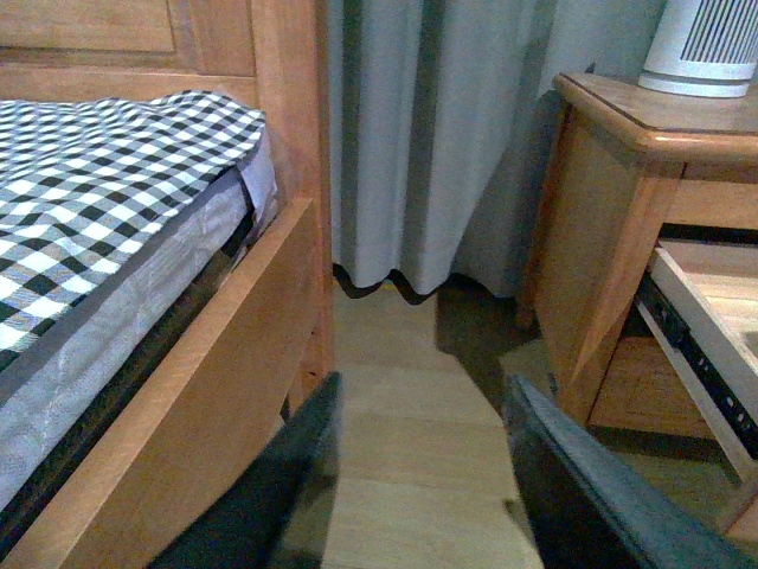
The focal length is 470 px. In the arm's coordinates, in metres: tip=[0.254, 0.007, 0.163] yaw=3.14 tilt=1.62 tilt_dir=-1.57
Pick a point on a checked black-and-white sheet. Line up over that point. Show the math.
Checked black-and-white sheet: at (96, 174)
Going straight down, the gripper lands: below the image
Offset right in the image ~ -0.183 m
Offset up in the image ~ 0.213 m
Image right, in the arm's axes = (cos(yaw), sin(yaw)) = (cos(3.14), sin(3.14)) = (-1.000, 0.002)
Image up, in the arm's axes = (-sin(yaw), cos(yaw)) = (-0.002, -1.000)
Move = offset right * image right + offset up * image up = -0.183 * (-1.000, 0.002) + 0.213 * (-0.002, -1.000) = (0.183, -0.213) m
Target = tip + move = (0.254, 0.007) + (0.183, -0.213) = (0.437, -0.206) m
Length of the move = sqrt(0.183**2 + (-0.213)**2) = 0.281 m
Already lined up (within 0.02 m)? 0.281 >= 0.02, so no
